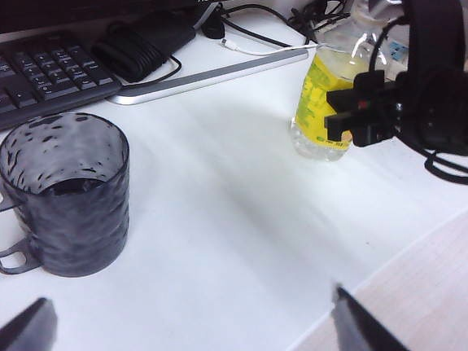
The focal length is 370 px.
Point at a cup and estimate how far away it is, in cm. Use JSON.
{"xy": [67, 196], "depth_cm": 21.0}
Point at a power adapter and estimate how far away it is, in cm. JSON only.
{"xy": [142, 38], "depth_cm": 46.3}
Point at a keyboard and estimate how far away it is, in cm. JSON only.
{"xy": [18, 73], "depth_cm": 39.1}
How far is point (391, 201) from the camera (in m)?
0.387
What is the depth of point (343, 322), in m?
0.086
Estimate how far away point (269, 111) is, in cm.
46.1
